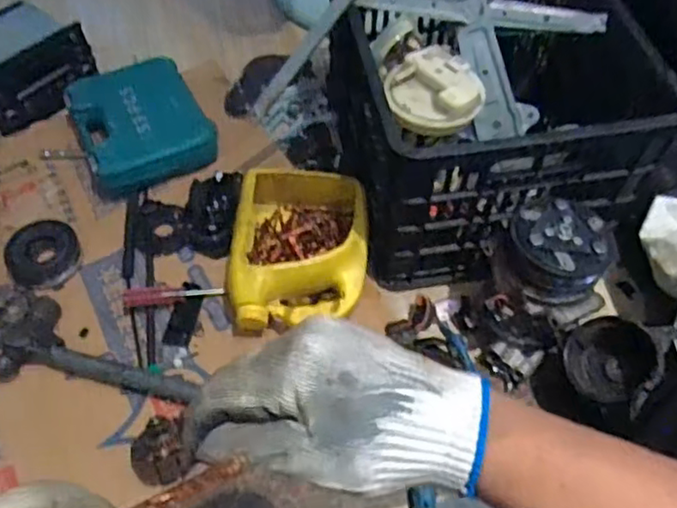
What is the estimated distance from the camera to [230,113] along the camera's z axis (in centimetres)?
111.3

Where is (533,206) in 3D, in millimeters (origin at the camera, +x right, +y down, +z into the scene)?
(227, -56, 768)

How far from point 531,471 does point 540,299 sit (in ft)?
1.576

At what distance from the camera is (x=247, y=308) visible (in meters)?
0.801

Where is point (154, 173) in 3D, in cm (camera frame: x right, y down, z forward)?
(-29.6, -12.9, 101.3)

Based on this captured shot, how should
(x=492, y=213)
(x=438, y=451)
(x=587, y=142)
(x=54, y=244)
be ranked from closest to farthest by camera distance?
1. (x=438, y=451)
2. (x=587, y=142)
3. (x=492, y=213)
4. (x=54, y=244)

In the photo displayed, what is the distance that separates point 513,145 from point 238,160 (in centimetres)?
46.4

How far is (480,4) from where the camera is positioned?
0.834m

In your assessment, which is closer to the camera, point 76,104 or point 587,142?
point 587,142

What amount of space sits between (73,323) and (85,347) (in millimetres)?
44

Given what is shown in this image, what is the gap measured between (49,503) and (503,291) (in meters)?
0.618

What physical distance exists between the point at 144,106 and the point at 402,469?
90.1 cm

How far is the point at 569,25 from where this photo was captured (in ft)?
2.710

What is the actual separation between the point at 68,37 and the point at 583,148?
2.895 ft

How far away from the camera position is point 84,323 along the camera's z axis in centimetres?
87.7

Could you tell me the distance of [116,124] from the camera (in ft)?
3.366

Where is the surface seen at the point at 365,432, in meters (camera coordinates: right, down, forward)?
(0.012, 0.079, 0.285)

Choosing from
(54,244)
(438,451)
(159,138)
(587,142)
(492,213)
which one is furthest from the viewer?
(159,138)

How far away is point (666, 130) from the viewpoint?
75.3cm

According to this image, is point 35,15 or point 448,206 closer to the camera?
point 448,206

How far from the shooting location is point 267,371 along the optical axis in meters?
0.292

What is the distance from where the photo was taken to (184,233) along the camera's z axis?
958 mm
